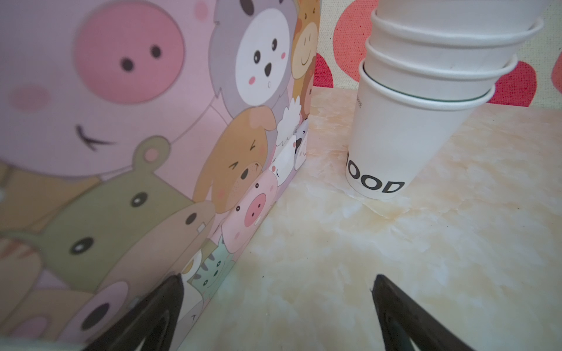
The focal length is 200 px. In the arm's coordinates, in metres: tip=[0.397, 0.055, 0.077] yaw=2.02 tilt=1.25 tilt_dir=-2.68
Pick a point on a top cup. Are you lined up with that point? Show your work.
Top cup: at (488, 17)
Going straight down, the gripper lands at: (279, 317)
Error right in the picture ≈ 0.104 m
Error up in the picture ≈ 0.081 m
Picture right, in the arm's axes = (cos(yaw), sin(yaw)) = (cos(2.02), sin(2.02)) = (-0.434, 0.901)
Picture up, in the arm's axes = (-sin(yaw), cos(yaw)) = (-0.901, -0.434)
Move = error right × picture right + error up × picture up = 0.104 × (-0.434, 0.901) + 0.081 × (-0.901, -0.434) = (-0.118, 0.059) m
Goal = tip + move = (0.397, 0.055) + (-0.118, 0.059) = (0.279, 0.114) m
Distance to move = √((-0.118)² + 0.059²) = 0.132 m
Lined up (within 0.02 m)? 0.132 ≥ 0.02, so no
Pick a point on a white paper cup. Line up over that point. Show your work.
White paper cup: at (420, 82)
Going straight down, the gripper lands at: (279, 317)
Error right in the picture ≈ 0.091 m
Error up in the picture ≈ 0.088 m
Picture right, in the arm's axes = (cos(yaw), sin(yaw)) = (cos(2.02), sin(2.02)) = (-0.434, 0.901)
Picture up, in the arm's axes = (-sin(yaw), cos(yaw)) = (-0.901, -0.434)
Move = error right × picture right + error up × picture up = 0.091 × (-0.434, 0.901) + 0.088 × (-0.901, -0.434) = (-0.119, 0.044) m
Goal = tip + move = (0.397, 0.055) + (-0.119, 0.044) = (0.278, 0.099) m
Distance to move = √((-0.119)² + 0.044²) = 0.127 m
Already lined up (within 0.02 m)? 0.127 ≥ 0.02, so no
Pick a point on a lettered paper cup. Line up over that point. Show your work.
Lettered paper cup: at (440, 50)
Going straight down, the gripper lands at: (279, 317)
Error right in the picture ≈ 0.092 m
Error up in the picture ≈ 0.085 m
Picture right, in the arm's axes = (cos(yaw), sin(yaw)) = (cos(2.02), sin(2.02)) = (-0.434, 0.901)
Picture up, in the arm's axes = (-sin(yaw), cos(yaw)) = (-0.901, -0.434)
Move = error right × picture right + error up × picture up = 0.092 × (-0.434, 0.901) + 0.085 × (-0.901, -0.434) = (-0.117, 0.046) m
Goal = tip + move = (0.397, 0.055) + (-0.117, 0.046) = (0.280, 0.101) m
Distance to move = √((-0.117)² + 0.046²) = 0.126 m
Already lined up (within 0.02 m)? 0.126 ≥ 0.02, so no
